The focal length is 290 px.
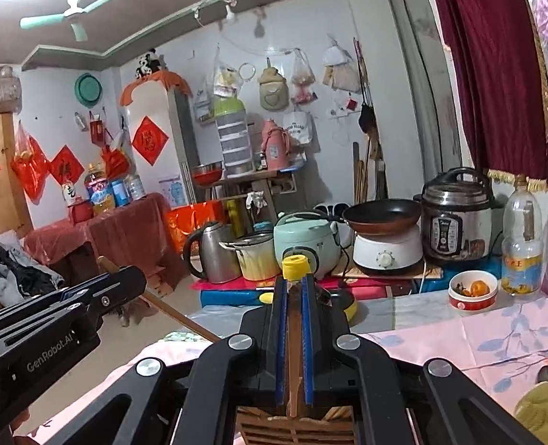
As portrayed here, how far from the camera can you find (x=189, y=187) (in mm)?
2460

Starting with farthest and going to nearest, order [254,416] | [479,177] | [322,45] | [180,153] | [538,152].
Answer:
[180,153]
[322,45]
[479,177]
[538,152]
[254,416]

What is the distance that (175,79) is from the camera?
7.533 feet

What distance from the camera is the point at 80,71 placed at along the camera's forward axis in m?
2.27

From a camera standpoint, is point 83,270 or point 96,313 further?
point 83,270

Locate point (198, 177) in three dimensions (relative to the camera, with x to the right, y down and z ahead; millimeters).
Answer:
(-577, -333, 2158)

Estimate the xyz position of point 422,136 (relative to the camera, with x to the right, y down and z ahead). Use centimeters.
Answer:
(109.7, -63.9, 192.4)

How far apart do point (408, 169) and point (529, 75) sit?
1.73 meters

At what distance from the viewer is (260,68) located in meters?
2.26

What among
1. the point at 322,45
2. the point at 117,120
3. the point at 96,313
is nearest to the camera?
the point at 96,313

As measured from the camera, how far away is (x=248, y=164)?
2206 mm

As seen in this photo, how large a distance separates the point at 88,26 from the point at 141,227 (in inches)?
66.01

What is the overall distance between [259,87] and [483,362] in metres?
2.41

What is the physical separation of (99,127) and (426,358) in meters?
3.22

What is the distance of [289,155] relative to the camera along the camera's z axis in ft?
7.28

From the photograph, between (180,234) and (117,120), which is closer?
(180,234)

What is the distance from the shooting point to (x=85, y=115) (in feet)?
7.88

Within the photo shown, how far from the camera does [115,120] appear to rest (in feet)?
8.84

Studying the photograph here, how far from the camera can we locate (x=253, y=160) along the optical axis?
2.25 m

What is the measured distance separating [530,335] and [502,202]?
0.50 m

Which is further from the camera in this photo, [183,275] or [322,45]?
[183,275]

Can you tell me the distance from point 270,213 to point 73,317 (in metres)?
2.01

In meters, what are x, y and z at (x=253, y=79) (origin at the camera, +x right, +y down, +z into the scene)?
(-0.188, -1.220, 2.307)
